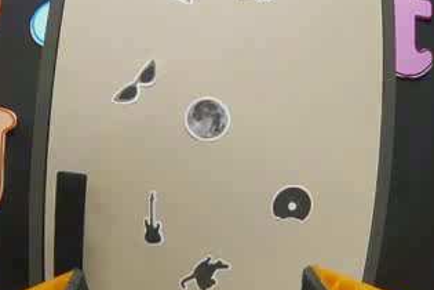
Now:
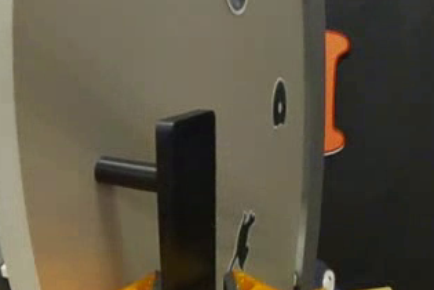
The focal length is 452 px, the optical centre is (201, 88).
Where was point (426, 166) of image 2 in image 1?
[423, 256]
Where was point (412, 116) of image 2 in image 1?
[414, 211]
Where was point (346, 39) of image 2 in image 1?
hidden
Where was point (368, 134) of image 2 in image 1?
hidden
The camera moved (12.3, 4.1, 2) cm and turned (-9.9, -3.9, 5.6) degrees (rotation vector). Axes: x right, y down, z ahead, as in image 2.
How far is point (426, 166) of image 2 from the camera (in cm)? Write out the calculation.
Match in image 1: (423, 256)
Lens distortion: too large to triangulate
Estimated depth ≈ 96.2 cm
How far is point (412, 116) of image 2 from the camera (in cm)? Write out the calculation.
Match in image 1: (414, 211)
Lens distortion: too large to triangulate
Estimated depth ≈ 96.1 cm
